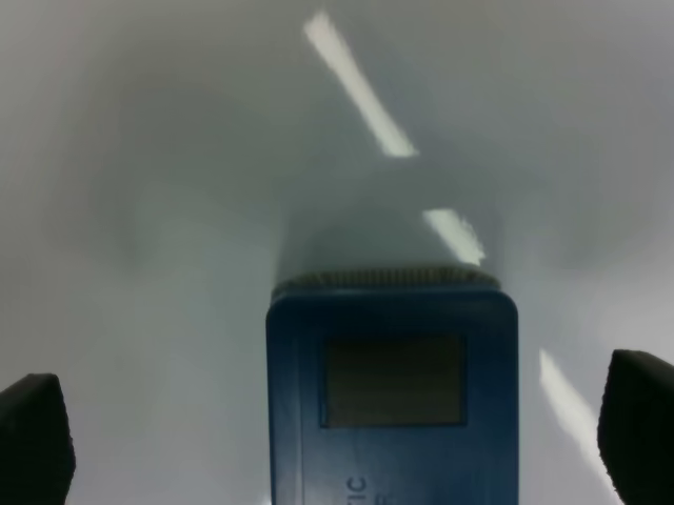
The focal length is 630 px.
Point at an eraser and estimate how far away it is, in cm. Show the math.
Pixel: (392, 399)
Edges: (270, 395), (517, 395)
Size in the image = 517 - 270 = 247 px
Physical size: about 5.1 cm
Distance from the camera = focal length * physical size / size in the image = 630 * 5.1 / 247 = 13.0 cm
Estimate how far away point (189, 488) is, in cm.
15.4
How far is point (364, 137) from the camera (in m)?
0.148
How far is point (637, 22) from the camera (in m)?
0.143
